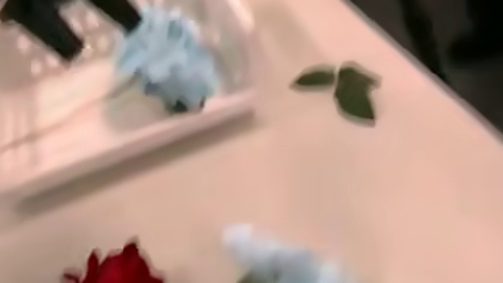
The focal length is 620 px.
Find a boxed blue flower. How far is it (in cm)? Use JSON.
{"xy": [166, 58], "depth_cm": 73.2}
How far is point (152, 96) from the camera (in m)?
0.806
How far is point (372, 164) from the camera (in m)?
0.650
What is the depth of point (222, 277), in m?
0.575
